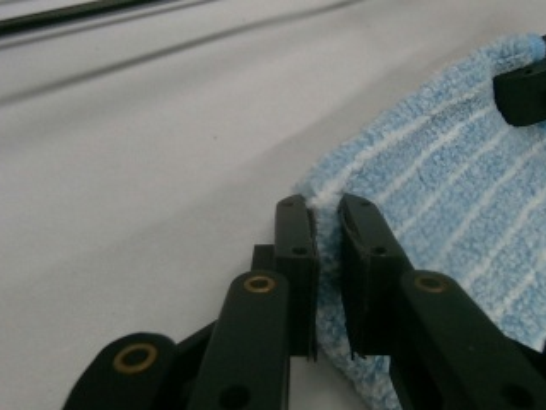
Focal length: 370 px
- Tell me how far into the scene the surface at (183,105) sits, measured from the camera.
A: 0.05 m B: 0.14 m C: 0.22 m D: 0.08 m
- B
- Tell me how far into the scene the surface at (241,255) sits, measured from the camera.
A: 0.22 m B: 0.06 m C: 0.12 m D: 0.41 m
- C
- Tell me how far into the scene the surface at (439,190) sits, measured from the camera.
A: 0.05 m B: 0.13 m C: 0.22 m D: 0.08 m
- B
- Tell me how far into the scene the surface at (453,205) sits, measured from the camera.
A: 0.54 m B: 1.09 m C: 0.13 m D: 0.27 m
- C
- Tell me how far into the scene the surface at (267,24) sits, measured from the camera.
A: 0.04 m B: 0.16 m C: 0.08 m
- B
- Tell me how far into the scene the surface at (164,156) sits, measured from the camera.
A: 0.60 m B: 0.27 m C: 0.06 m D: 0.12 m
- D
- Can you estimate how far the surface at (439,190) is from the surface at (241,255)?
A: 0.16 m B: 0.08 m C: 0.02 m D: 0.04 m
- B
